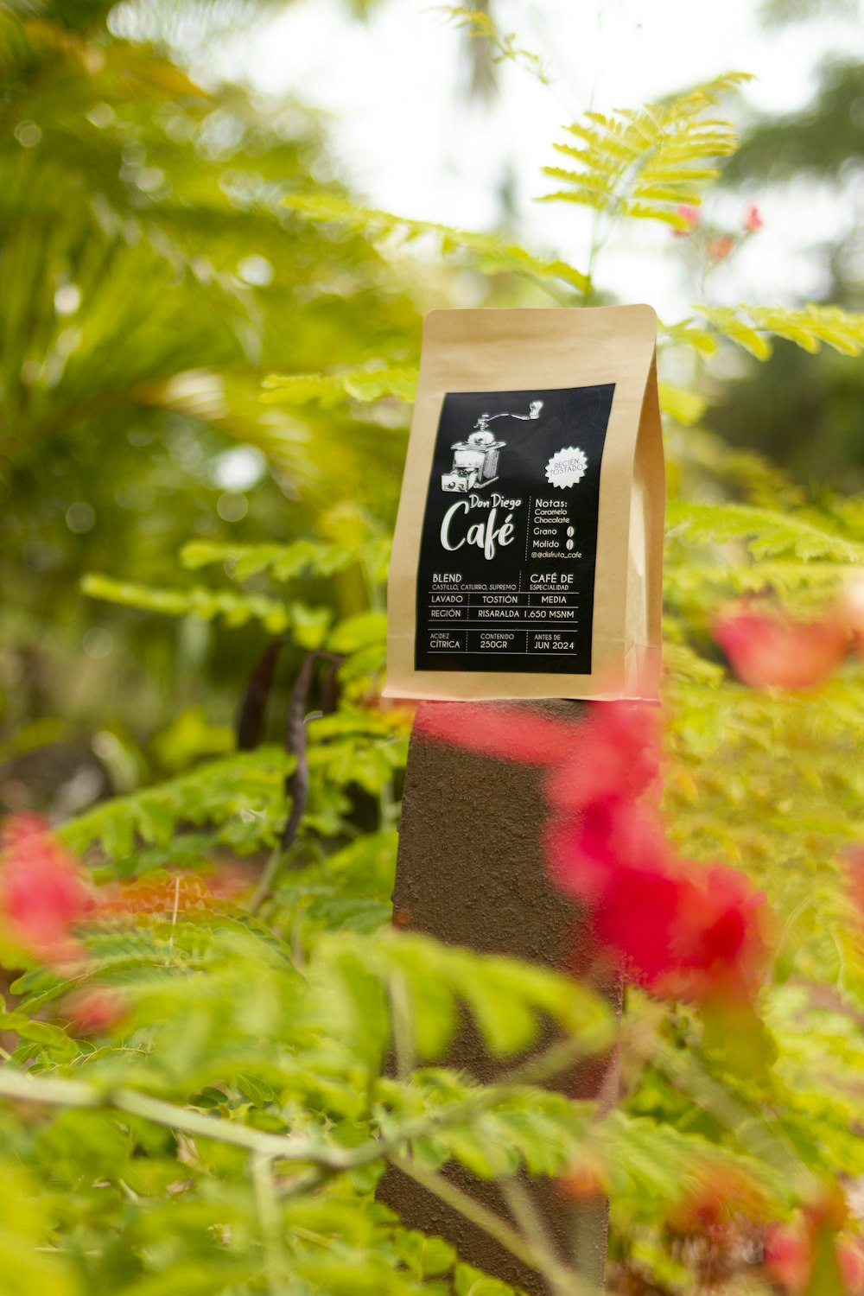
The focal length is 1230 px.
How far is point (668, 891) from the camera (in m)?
0.569
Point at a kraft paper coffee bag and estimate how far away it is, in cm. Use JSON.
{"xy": [529, 508], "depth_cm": 61.5}
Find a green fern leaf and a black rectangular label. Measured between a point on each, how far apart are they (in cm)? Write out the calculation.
Green fern leaf: at (446, 233), depth: about 73.1 cm
Black rectangular label: at (513, 533), depth: about 61.6 cm
Offset in the image plane: about 19.2 cm
Depth offset = 73.1 - 61.6 = 11.5 cm
Distance = sqrt(offset in the image plane^2 + depth offset^2) = sqrt(19.2^2 + 11.5^2) = 22.4 cm
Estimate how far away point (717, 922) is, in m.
0.576
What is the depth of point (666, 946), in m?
0.573
